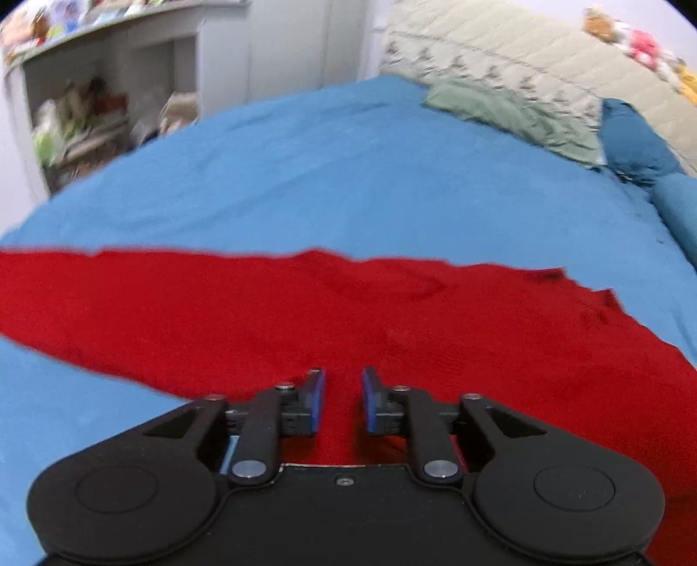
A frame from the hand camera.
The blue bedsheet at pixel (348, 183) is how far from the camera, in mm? approximately 395 mm
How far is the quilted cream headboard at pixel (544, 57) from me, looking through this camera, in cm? approximately 84.4 cm
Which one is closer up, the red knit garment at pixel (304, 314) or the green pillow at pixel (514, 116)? the red knit garment
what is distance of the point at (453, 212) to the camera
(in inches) approximately 15.0 in
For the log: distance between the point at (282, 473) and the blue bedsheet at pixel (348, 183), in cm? approximately 38.4 cm
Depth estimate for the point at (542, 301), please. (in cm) approximately 27.8 cm
